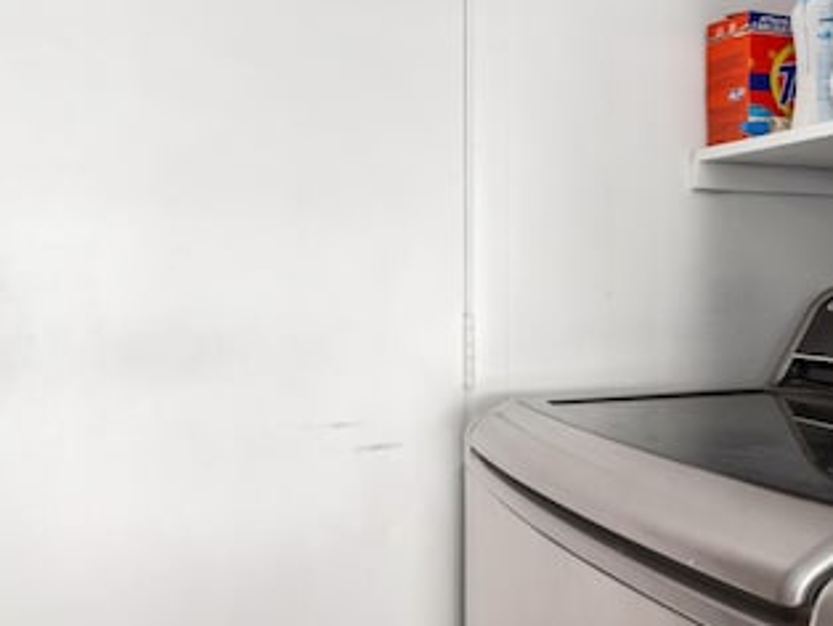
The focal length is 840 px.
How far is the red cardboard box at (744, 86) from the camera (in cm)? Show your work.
Endpoints: (748, 10), (748, 138)
Actual size ≈ 19.9 cm
Size in pixels = 138 - 10 = 128 px
Distance = focal length × actual size / size in pixels = 840 × 19.9 / 128 = 130.6 cm
